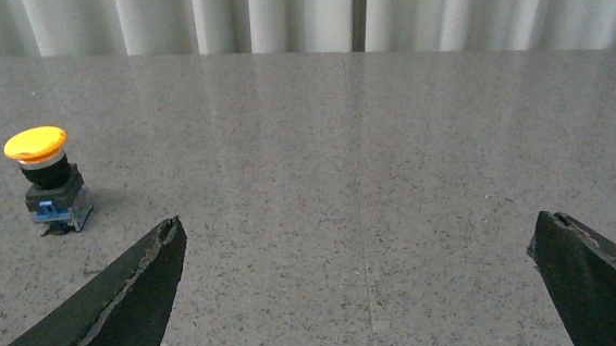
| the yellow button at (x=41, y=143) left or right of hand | Left |
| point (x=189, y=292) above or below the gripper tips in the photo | Below |
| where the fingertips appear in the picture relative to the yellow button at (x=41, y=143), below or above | Below |
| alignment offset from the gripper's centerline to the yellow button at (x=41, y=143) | Left by 19.6 cm, down by 8.7 cm |
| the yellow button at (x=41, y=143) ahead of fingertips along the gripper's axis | 17.8 cm |
